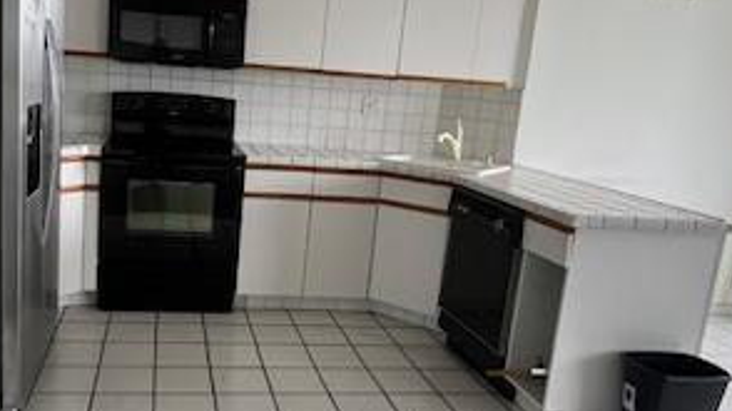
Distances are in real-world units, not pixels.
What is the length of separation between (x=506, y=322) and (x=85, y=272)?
2.22 metres

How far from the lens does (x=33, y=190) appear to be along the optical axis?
7.55ft

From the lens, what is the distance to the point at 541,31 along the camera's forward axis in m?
4.23

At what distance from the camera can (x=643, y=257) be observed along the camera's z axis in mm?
2833

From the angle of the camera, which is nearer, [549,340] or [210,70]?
[549,340]

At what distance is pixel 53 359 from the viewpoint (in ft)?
9.15

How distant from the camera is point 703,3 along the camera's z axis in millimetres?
4591

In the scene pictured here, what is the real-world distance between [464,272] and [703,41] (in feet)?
8.11

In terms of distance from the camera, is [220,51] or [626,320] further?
[220,51]

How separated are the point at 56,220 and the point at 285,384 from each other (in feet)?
4.36

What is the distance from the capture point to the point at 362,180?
3.83 metres

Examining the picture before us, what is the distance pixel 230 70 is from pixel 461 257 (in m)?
1.79

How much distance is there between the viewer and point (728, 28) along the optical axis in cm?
469

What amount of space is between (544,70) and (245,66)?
1.88 m

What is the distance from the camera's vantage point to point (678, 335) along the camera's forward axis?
2.93 meters

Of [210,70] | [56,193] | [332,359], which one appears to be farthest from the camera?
[210,70]

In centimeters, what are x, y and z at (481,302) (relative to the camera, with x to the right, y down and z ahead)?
(52, 47, 328)

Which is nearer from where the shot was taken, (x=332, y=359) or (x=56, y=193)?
(x=56, y=193)

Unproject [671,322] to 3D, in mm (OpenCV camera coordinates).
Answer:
(1190, 474, 2915)

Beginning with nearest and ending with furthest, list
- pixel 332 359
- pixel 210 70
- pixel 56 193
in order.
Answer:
pixel 56 193, pixel 332 359, pixel 210 70

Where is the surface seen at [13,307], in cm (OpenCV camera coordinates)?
(-129, 37, 215)

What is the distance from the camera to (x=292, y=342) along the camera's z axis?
341 cm

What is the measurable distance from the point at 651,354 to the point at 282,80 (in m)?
2.48
